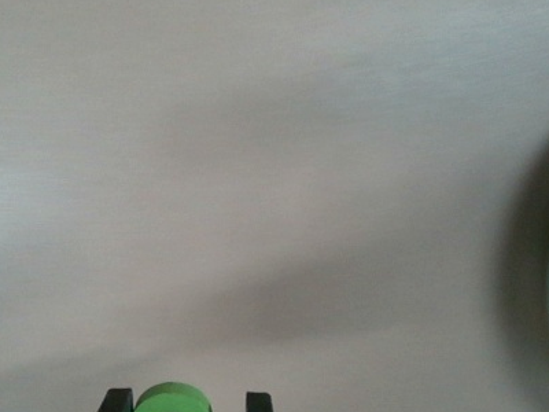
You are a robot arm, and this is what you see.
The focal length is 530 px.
The surface at x=442, y=394 is at a depth of 25 cm.
The 3D distance between the surface at x=434, y=389 and the surface at x=321, y=212 comes to 10 cm.
The distance separating the surface at x=431, y=337 and the surface at x=238, y=267 is roughly 10 cm.
Looking through the camera, the surface at x=345, y=394 is about 25 cm away.
In this image, the depth of the surface at x=238, y=267 is roughly 23 cm.
The camera sees the surface at x=336, y=260 at a depth of 24 cm.
In this image, the depth of the surface at x=431, y=337 is roughly 25 cm.
